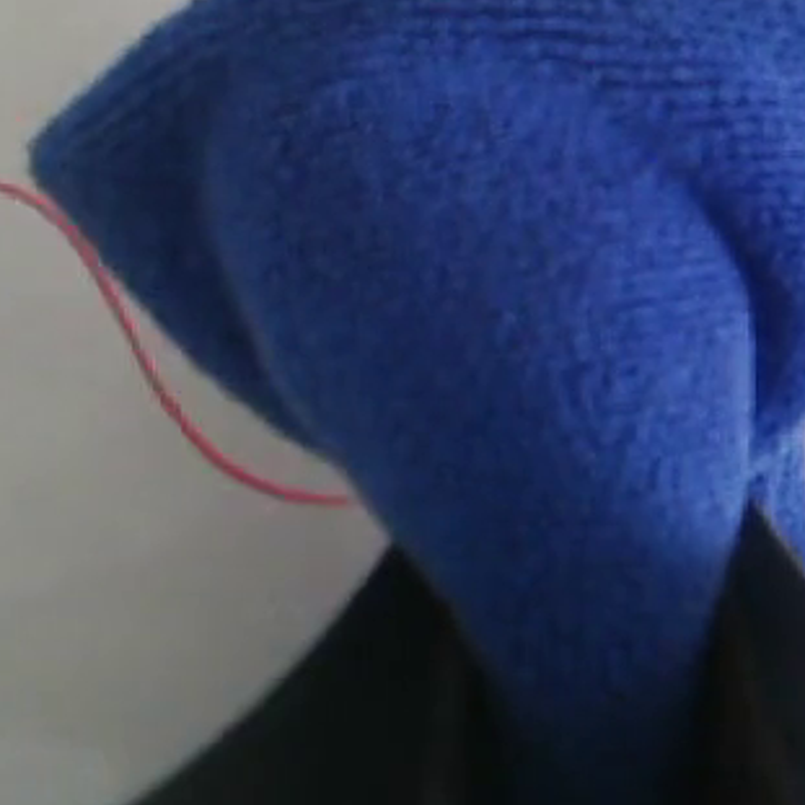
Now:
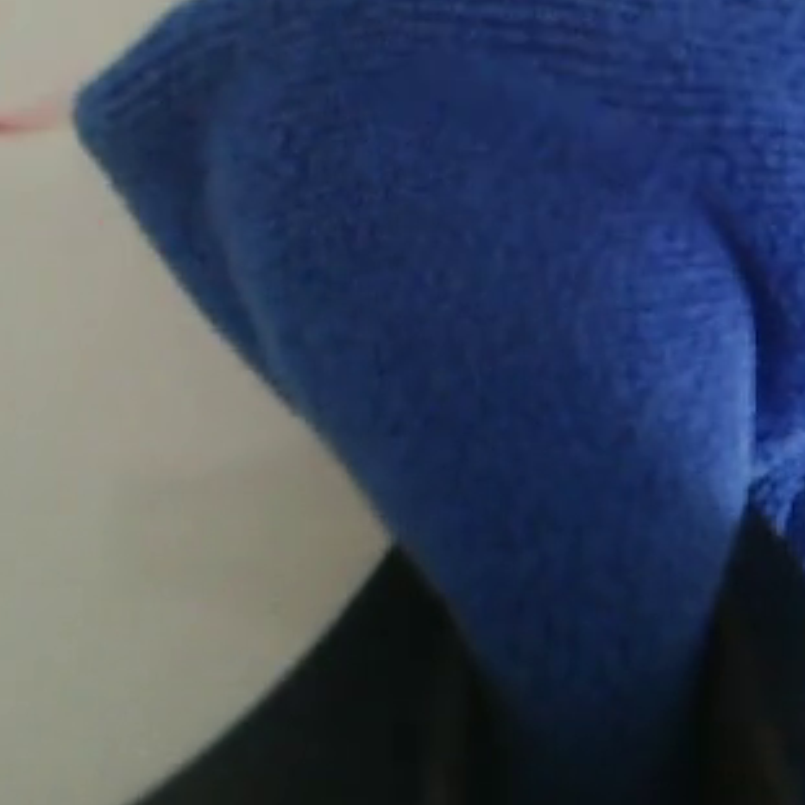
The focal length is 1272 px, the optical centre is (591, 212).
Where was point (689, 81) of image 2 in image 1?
moved
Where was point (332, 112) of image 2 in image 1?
moved
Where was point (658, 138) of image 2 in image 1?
moved
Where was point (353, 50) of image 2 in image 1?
moved
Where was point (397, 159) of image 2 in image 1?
moved
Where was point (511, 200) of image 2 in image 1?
moved
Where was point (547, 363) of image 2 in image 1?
moved
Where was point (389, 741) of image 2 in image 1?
on the gripper
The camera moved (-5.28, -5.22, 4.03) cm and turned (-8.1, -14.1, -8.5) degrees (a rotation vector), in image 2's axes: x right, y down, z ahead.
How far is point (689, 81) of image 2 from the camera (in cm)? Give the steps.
Match in image 1: it moved, so can't triangulate
Depth ≈ 9.1 cm
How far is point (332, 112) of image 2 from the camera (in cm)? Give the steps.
Match in image 1: it moved, so can't triangulate
Depth ≈ 8.9 cm
